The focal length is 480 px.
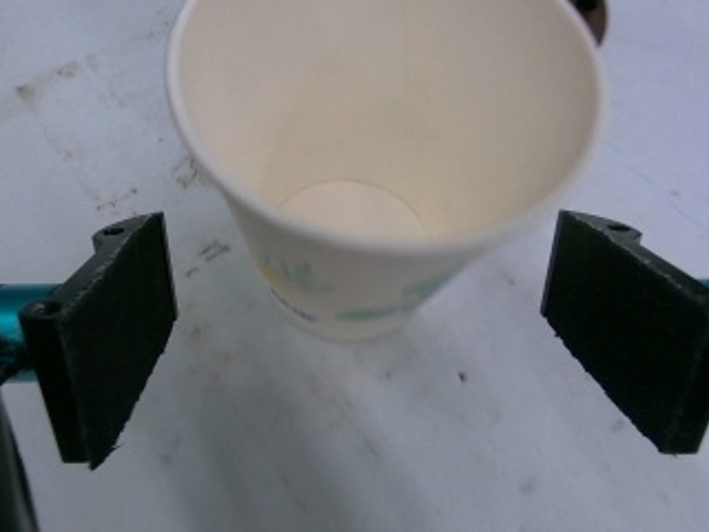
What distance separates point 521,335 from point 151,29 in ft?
0.581

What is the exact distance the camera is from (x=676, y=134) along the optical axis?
0.188 m

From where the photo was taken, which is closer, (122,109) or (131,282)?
(131,282)

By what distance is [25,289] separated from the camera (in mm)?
77

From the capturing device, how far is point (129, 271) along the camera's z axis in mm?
83

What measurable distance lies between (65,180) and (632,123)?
8.07 inches

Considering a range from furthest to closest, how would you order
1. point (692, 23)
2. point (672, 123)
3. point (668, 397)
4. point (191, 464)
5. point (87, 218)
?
point (692, 23) → point (672, 123) → point (87, 218) → point (191, 464) → point (668, 397)

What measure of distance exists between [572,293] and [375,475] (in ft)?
0.223

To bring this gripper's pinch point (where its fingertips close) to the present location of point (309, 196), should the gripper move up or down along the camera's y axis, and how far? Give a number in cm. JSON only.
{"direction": "up", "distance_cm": 3.0}

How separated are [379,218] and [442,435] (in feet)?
0.226

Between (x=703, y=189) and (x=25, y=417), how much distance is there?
0.228 meters

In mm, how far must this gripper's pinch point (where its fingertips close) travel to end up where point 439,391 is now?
45

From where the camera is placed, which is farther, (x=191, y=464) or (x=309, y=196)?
(x=309, y=196)

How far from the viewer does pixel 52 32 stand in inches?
7.05

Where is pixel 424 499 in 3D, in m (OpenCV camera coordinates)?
(0.018, 0.061, 0.126)

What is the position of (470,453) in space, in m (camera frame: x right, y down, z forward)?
(0.031, 0.051, 0.132)

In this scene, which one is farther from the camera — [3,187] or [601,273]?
[3,187]

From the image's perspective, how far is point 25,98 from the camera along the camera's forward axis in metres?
0.165

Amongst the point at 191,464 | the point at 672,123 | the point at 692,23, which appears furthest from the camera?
the point at 692,23

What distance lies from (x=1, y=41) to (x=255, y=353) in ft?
0.525

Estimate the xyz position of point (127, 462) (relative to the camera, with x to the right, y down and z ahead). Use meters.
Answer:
(-0.059, 0.051, 0.121)

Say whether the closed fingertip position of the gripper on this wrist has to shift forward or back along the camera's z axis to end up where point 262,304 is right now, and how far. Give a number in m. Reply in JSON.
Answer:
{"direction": "forward", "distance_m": 0.030}

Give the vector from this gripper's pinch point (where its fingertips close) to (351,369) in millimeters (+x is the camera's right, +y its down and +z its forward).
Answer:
(-2, 23, 25)

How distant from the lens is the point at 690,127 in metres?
0.190

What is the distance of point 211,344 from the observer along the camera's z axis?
0.136m

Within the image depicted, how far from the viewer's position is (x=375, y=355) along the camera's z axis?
14.0cm

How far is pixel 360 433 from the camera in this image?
0.430 ft
